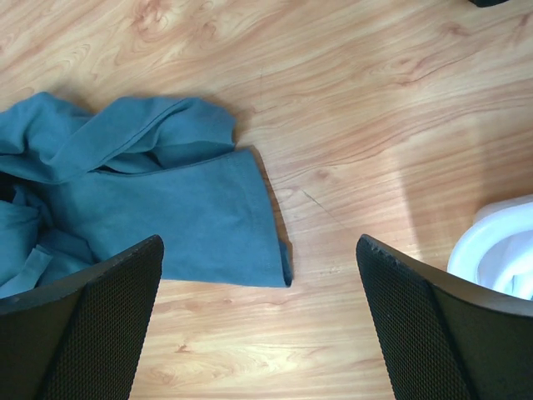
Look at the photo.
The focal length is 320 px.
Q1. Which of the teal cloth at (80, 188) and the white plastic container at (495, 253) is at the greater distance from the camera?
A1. the teal cloth

